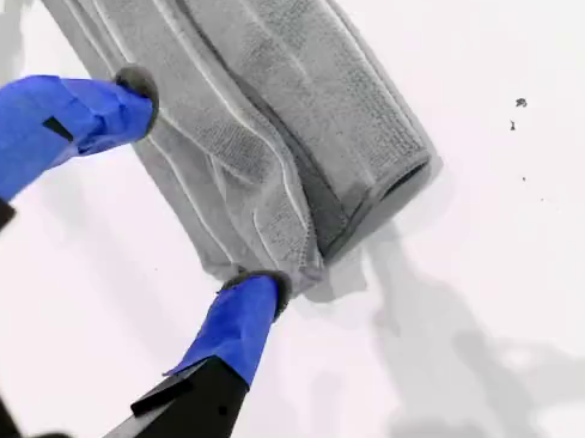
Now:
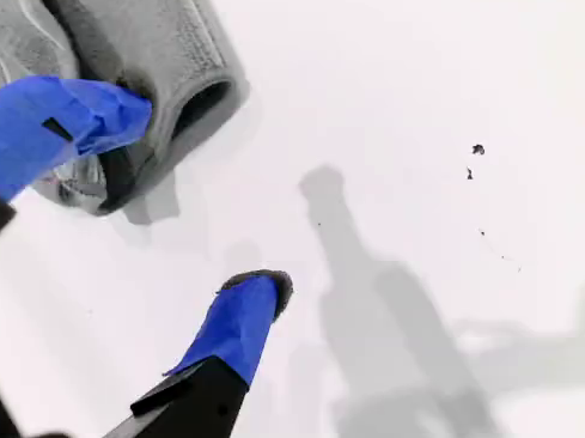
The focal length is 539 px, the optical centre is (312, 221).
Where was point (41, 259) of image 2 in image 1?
[106, 221]
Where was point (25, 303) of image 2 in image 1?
[89, 263]
